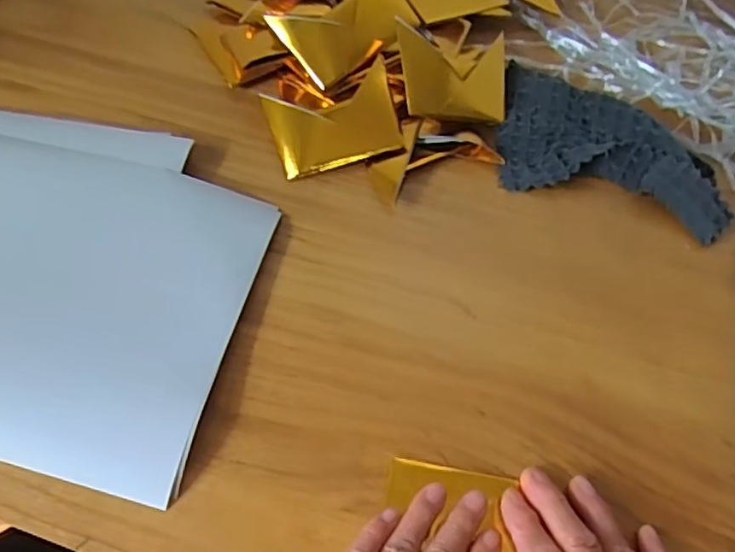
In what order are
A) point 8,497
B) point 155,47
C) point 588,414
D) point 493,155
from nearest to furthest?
1. point 8,497
2. point 588,414
3. point 493,155
4. point 155,47

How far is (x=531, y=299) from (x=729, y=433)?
0.463ft

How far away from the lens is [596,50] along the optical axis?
0.538m

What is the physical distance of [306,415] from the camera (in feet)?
1.248

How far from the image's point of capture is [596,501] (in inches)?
13.82

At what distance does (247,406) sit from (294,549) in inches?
3.46

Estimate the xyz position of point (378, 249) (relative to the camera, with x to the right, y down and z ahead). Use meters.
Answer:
(0.008, -0.019, 0.448)

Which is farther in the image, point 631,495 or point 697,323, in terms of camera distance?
point 697,323

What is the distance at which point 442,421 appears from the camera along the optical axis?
38.3 cm

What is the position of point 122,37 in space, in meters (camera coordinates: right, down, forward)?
(-0.216, -0.210, 0.539)

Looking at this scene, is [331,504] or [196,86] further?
[196,86]

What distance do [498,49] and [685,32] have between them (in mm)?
194

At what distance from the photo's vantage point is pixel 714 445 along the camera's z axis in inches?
15.05

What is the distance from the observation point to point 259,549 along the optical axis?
0.338 metres

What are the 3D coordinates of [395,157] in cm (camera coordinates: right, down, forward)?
(2.2, -9.1, 48.1)

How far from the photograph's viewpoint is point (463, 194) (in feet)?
1.558

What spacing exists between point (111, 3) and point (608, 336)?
1.672ft

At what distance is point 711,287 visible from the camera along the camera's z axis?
43.9 cm

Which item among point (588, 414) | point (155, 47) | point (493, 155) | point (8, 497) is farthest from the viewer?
point (155, 47)

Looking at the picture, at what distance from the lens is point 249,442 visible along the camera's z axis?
371 millimetres

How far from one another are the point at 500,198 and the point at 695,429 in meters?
0.202

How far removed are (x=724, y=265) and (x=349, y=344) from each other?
27.6 cm

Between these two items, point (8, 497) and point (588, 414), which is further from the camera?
point (588, 414)
